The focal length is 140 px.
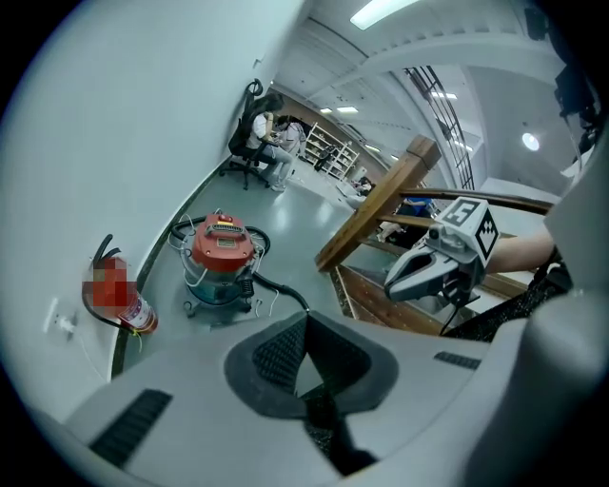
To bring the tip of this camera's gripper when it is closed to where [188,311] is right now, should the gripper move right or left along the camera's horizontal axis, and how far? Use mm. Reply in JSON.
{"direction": "left", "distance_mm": 521}

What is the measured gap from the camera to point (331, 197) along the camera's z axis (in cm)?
332.6

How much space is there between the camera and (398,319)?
0.699 meters

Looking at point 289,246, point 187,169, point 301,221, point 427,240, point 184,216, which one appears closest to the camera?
point 427,240

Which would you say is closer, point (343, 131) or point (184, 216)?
point (184, 216)

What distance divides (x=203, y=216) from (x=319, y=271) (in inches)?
42.80

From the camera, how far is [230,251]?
1.441 feet

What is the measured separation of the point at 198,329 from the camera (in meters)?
0.530

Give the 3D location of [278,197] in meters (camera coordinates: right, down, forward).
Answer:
(-0.323, -0.596, 1.872)

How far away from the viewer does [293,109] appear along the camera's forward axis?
13.266 ft

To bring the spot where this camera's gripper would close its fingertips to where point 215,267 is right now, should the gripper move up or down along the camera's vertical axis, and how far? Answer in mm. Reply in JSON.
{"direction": "down", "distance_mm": 32}

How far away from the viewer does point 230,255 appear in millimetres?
429

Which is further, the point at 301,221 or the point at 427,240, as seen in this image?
the point at 301,221

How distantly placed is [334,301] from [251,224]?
3.222 feet

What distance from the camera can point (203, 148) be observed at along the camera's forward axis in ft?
2.742

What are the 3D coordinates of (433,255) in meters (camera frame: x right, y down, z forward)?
(0.198, 0.021, 0.172)

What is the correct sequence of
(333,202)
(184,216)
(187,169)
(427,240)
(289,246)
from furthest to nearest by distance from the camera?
(333,202) > (289,246) > (184,216) > (187,169) > (427,240)

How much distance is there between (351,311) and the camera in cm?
99.5

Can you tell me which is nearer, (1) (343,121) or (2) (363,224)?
(2) (363,224)

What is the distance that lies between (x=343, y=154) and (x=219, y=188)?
492.6cm

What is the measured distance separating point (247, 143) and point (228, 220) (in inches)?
50.19

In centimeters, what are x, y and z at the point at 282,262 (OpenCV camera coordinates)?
(-16.1, 16.4, 112.6)

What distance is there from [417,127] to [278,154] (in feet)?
10.110

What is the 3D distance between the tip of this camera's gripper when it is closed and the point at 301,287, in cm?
97.9

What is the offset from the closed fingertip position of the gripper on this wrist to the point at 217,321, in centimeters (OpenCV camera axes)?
(-43.6, 35.4, 49.7)

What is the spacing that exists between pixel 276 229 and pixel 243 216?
338mm

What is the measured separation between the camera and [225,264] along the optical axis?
1.397 feet
